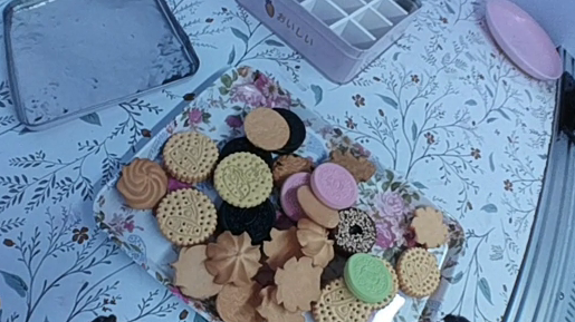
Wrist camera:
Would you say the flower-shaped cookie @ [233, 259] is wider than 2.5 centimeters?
yep

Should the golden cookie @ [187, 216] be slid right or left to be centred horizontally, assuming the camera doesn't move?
right

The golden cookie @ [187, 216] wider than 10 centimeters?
nope

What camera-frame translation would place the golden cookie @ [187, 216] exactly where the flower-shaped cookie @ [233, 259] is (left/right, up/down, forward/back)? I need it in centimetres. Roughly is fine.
right: 4 centimeters, then down: 3 centimeters, then back: 2 centimeters

